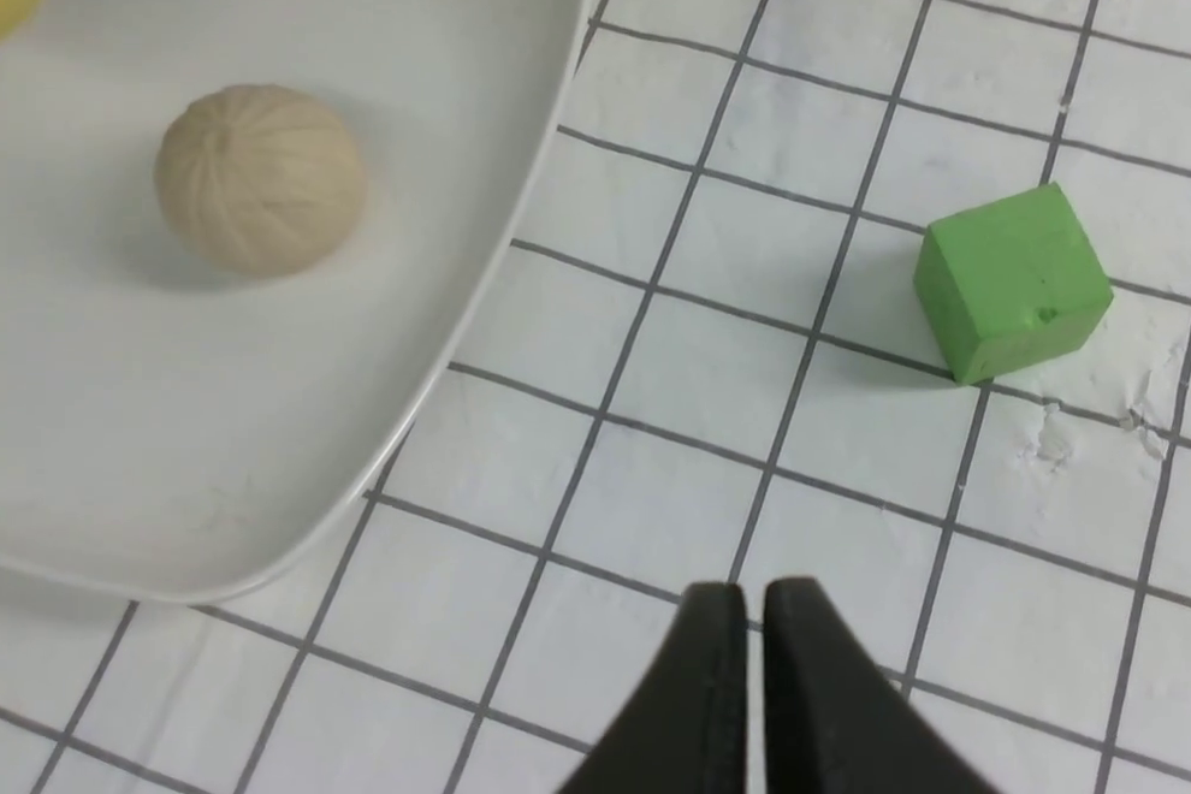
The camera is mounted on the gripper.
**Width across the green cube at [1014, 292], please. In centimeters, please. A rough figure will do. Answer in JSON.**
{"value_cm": 5}

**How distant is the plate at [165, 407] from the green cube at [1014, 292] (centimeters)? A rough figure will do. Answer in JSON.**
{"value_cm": 22}

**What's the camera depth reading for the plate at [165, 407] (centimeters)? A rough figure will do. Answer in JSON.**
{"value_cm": 29}

